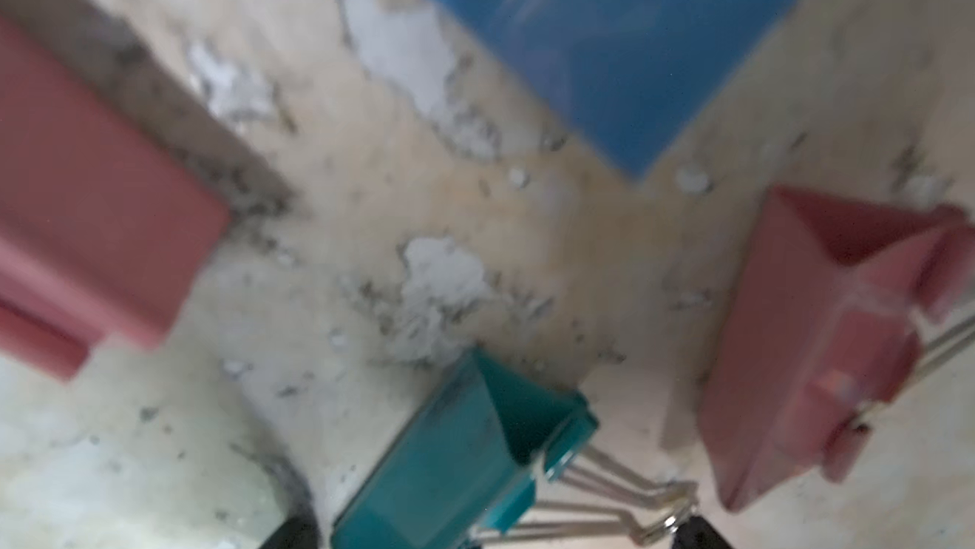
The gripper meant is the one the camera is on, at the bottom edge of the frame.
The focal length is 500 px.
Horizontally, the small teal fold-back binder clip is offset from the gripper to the left.
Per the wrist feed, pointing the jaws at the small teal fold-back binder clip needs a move up.
